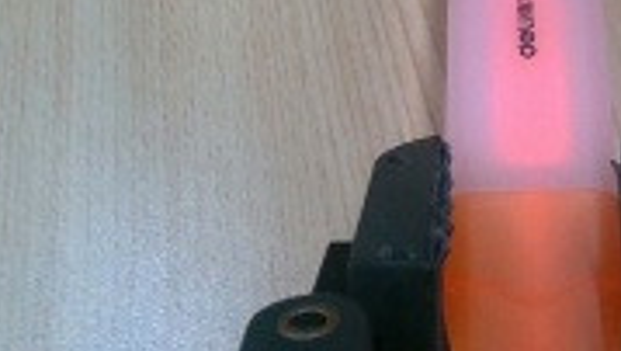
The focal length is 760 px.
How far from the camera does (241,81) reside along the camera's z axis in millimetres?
139

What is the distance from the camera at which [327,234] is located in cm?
12.3

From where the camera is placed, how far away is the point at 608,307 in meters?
0.077

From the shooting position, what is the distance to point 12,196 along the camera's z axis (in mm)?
141

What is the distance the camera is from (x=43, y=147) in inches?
5.67

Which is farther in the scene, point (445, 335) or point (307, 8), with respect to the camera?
point (307, 8)

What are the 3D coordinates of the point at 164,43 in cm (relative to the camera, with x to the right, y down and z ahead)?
(-2.6, -2.4, 14.7)

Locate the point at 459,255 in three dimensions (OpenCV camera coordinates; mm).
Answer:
(17, 9, 84)

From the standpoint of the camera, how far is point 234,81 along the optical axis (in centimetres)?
13.9

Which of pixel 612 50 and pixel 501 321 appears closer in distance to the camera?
pixel 501 321

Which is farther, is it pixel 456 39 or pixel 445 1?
pixel 445 1

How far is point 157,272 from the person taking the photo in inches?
5.04

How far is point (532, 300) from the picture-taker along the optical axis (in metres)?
0.078

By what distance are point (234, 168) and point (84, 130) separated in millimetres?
29

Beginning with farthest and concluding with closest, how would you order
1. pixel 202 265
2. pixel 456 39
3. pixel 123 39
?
pixel 123 39 > pixel 202 265 > pixel 456 39

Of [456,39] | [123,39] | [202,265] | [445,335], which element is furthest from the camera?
[123,39]

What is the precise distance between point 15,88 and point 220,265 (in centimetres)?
5.6

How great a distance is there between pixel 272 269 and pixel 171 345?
0.061 feet

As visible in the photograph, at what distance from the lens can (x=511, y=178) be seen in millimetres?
86

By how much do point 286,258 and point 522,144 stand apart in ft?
0.158

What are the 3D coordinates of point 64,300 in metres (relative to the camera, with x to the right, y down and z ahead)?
(-0.038, 0.020, 0.130)

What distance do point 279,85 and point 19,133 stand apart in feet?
0.155
